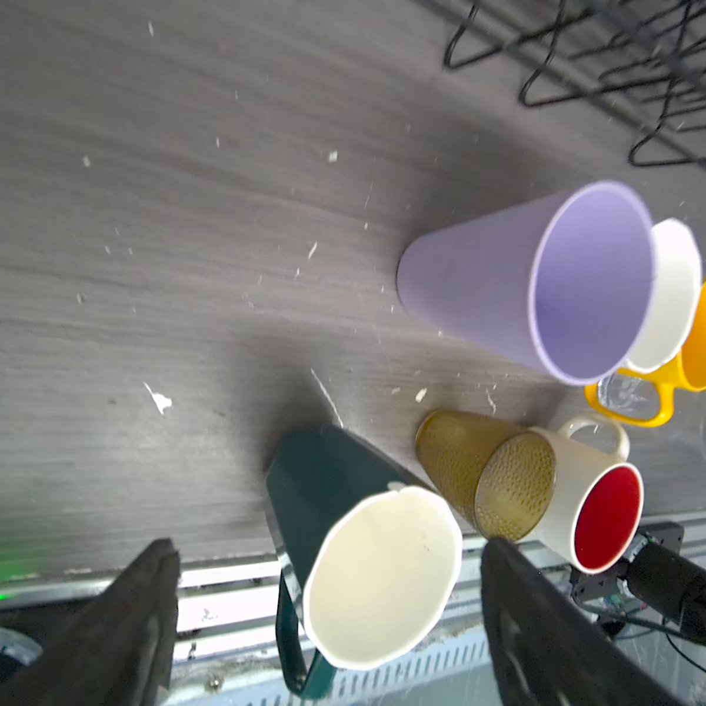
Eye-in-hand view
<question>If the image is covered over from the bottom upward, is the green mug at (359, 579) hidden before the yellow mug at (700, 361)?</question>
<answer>yes</answer>
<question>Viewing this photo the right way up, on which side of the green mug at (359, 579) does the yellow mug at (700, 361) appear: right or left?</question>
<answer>right</answer>
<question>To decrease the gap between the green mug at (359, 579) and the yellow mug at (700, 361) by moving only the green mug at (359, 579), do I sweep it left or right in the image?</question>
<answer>right</answer>
